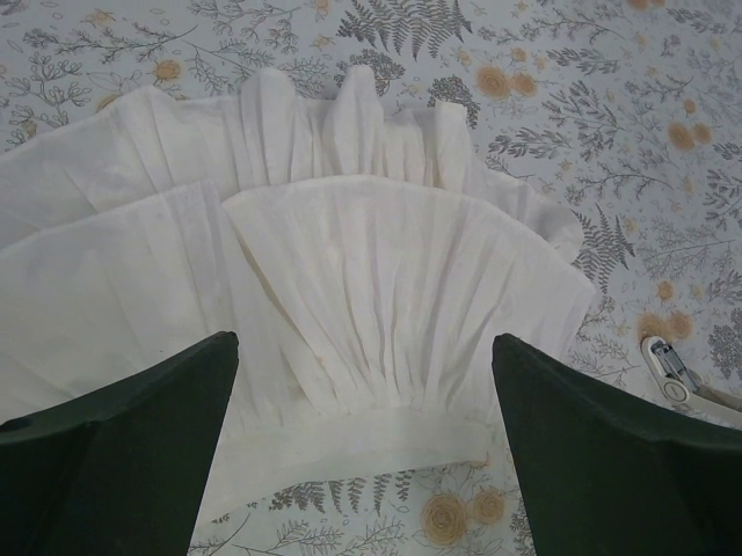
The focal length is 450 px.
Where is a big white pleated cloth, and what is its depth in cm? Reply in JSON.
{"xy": [366, 283], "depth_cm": 34.4}
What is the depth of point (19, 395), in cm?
27.7
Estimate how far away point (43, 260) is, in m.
0.28
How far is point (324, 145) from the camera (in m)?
0.38
